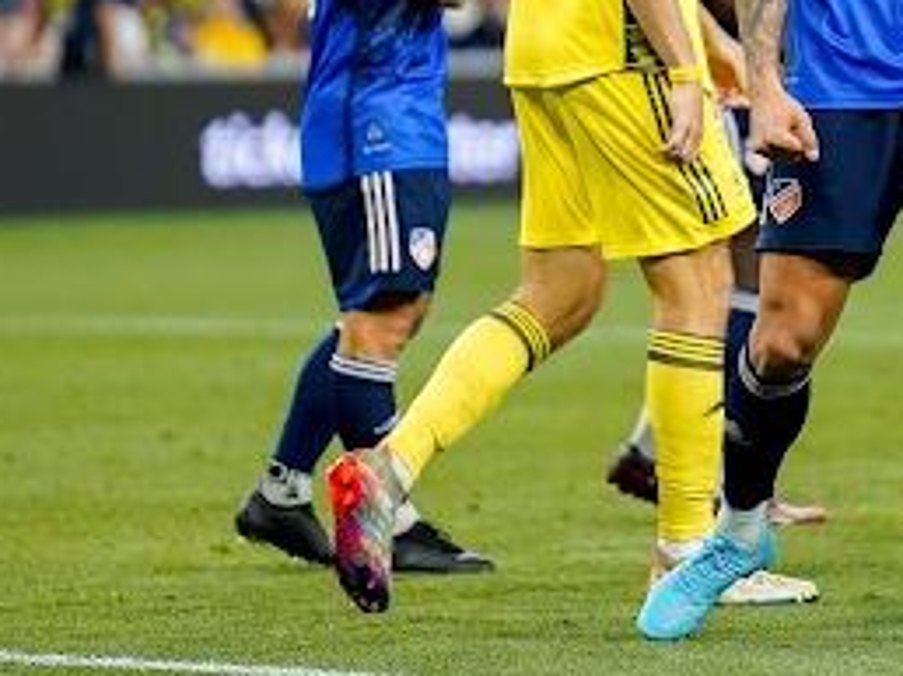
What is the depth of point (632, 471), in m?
16.000
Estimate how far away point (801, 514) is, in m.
15.859
